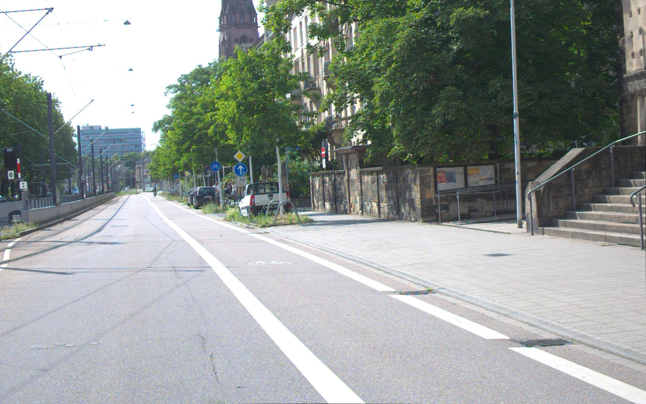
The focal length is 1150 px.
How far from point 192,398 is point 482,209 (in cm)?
2641

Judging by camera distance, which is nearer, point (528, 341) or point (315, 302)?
point (528, 341)

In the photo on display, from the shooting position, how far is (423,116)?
33.4 metres

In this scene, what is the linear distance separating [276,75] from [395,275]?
22746 mm

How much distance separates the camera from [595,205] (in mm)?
25098

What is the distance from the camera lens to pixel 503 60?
3346 centimetres

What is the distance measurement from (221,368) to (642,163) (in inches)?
695

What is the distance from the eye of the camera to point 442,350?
416 inches

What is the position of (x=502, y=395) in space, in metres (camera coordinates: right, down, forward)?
(1.32, 1.42, 8.36)

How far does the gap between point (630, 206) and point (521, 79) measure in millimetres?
11294

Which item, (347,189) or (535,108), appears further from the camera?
(347,189)

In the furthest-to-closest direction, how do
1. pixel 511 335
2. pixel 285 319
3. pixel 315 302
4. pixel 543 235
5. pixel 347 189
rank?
pixel 347 189
pixel 543 235
pixel 315 302
pixel 285 319
pixel 511 335

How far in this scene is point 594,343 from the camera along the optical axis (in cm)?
1062

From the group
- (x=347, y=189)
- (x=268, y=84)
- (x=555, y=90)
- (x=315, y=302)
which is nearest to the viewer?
(x=315, y=302)

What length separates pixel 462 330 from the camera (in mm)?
11922

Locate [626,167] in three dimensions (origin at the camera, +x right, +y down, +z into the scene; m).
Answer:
(6.73, -0.66, 25.37)

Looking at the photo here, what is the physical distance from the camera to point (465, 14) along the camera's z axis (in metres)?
31.6

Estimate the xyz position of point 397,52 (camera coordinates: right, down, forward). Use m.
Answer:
(2.22, -4.18, 33.36)

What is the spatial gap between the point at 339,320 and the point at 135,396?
4.64m

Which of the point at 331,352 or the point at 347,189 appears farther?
the point at 347,189

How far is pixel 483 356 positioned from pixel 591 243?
12.3 metres

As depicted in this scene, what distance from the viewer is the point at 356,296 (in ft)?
50.6

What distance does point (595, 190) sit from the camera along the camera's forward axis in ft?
83.0
